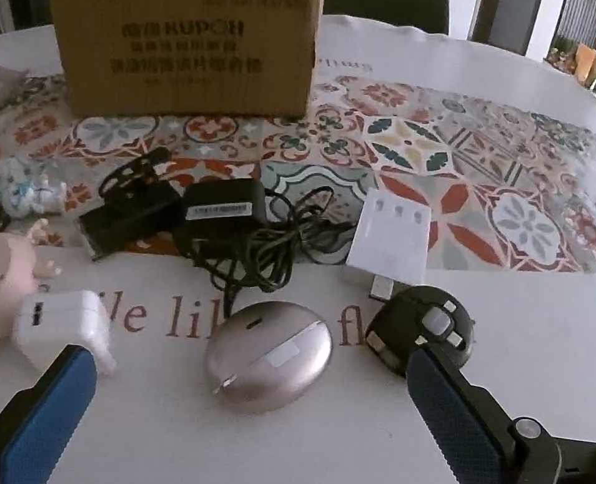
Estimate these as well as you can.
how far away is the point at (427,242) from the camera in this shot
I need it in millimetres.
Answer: 238 mm
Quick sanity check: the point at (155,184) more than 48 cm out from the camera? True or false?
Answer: false
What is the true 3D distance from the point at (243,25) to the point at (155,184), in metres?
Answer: 0.150 m
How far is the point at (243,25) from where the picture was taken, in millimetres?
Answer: 270 mm
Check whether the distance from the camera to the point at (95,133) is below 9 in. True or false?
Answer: false
